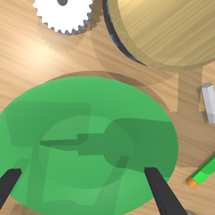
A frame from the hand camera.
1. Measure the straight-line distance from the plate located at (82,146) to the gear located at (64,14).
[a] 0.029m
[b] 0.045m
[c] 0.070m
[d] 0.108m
d
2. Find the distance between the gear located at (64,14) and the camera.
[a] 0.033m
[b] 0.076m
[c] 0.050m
b
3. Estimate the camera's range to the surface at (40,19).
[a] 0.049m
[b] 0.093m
b
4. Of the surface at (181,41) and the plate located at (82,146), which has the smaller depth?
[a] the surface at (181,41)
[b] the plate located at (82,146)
a
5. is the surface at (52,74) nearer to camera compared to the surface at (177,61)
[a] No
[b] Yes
a
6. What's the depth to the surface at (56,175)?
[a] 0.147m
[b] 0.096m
a
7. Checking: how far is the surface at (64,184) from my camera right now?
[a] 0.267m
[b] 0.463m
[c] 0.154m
c
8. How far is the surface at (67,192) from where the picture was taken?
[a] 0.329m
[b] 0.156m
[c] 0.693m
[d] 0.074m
b
